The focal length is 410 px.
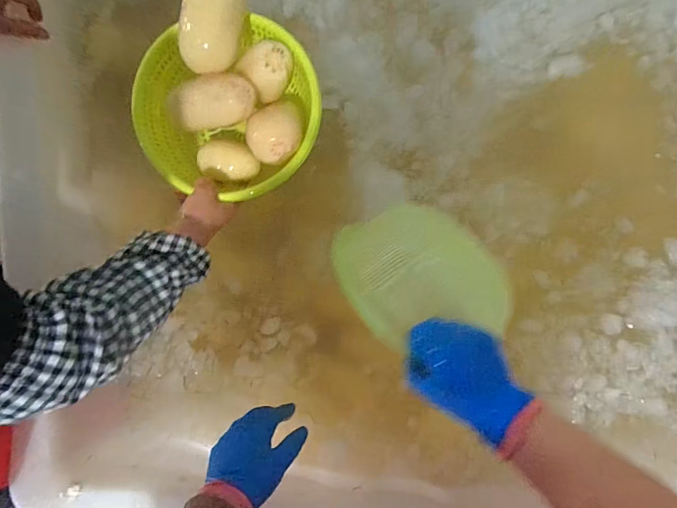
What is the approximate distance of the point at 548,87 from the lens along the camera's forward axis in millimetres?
671

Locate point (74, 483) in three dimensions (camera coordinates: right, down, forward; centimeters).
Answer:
(-32.1, 28.0, 51.0)

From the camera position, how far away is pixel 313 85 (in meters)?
0.56

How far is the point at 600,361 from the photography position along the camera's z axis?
61.9 cm

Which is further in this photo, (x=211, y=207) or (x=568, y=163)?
(x=568, y=163)

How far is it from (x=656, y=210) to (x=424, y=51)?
0.47 m

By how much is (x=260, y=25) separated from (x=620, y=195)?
622 mm

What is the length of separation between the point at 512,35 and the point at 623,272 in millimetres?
434

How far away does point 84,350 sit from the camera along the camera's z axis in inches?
14.47

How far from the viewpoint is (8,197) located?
0.57 m

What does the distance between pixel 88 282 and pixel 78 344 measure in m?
0.08

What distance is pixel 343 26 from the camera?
68.3 centimetres

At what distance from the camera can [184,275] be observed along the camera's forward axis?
0.49m

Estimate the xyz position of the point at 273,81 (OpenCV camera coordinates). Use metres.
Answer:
(-0.090, -0.238, 0.568)

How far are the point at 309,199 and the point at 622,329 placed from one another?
53.9cm

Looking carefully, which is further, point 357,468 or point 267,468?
point 357,468

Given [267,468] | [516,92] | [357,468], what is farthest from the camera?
[516,92]

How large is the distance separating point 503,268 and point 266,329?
1.301 feet

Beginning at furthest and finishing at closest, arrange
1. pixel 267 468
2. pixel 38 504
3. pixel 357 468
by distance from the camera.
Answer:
pixel 357 468 → pixel 38 504 → pixel 267 468

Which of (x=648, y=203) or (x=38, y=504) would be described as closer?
(x=38, y=504)

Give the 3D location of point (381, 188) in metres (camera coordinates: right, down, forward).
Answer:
(0.074, -0.109, 0.682)

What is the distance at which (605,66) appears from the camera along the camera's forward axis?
2.192 feet

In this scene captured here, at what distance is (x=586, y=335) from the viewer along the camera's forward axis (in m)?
0.62
